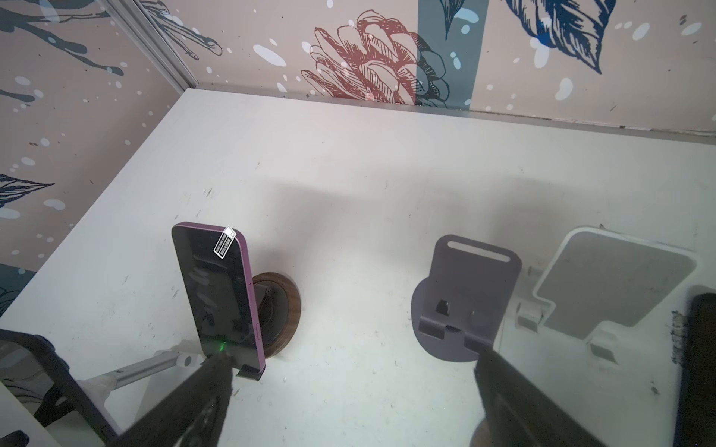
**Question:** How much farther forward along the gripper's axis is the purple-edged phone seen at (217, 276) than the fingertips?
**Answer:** About 11.2 centimetres.

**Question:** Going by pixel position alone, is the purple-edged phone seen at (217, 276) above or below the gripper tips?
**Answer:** Above.

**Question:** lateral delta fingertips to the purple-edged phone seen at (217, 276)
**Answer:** Left by 12.2 centimetres.

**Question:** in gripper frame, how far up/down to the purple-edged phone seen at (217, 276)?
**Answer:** Down by 5.1 centimetres.

